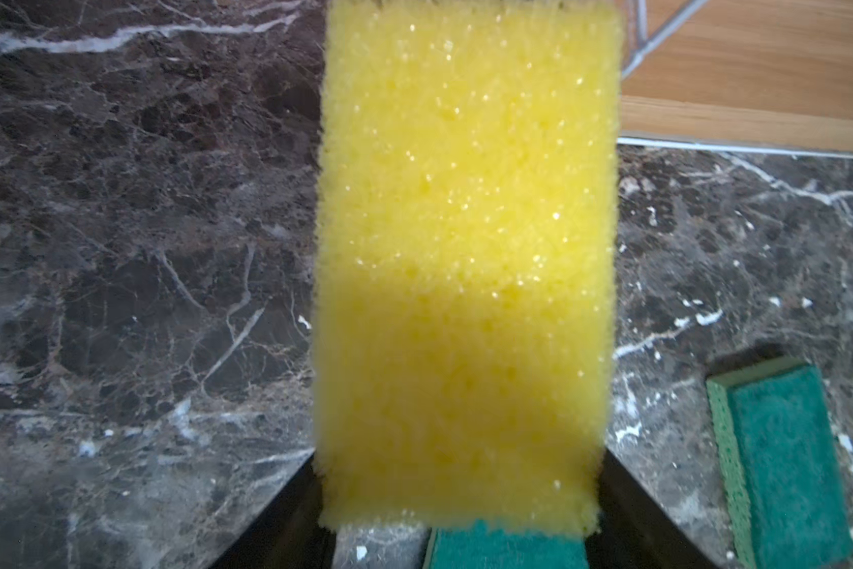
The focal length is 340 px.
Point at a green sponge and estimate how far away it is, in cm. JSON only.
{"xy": [784, 487], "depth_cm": 21.7}
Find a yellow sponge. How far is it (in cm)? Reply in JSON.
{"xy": [468, 180], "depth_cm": 6.7}
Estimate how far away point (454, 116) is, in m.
0.067
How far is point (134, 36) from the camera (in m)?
0.187
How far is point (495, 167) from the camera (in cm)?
6.7
